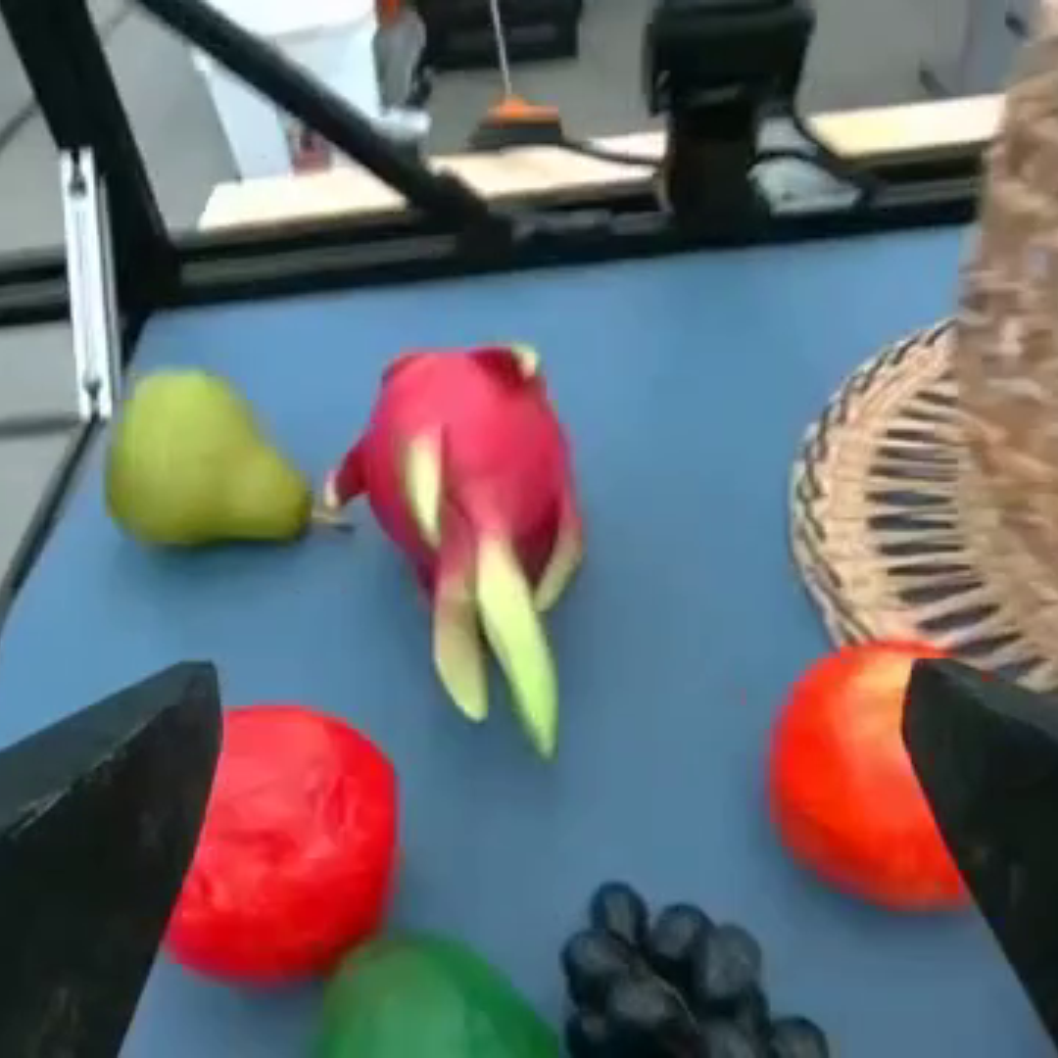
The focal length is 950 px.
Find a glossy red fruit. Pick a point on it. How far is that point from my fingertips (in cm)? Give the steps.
Where the fingertips would meet: at (560, 696), depth ≈ 10.9 cm
Glossy red fruit: at (283, 897), depth ≈ 25.7 cm
Forward = object depth - fingertip depth = 25.7 - 10.9 = 14.8 cm
Right of the fingertips ≈ -6.1 cm
Down from the fingertips ≈ 8.0 cm
Distance = √(forward² + right² + down²) = √(14.8² + (-6.1)² + 8.0²) = 17.9 cm
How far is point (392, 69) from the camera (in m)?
2.598
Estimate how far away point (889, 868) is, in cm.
26.2
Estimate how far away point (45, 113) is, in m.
0.519
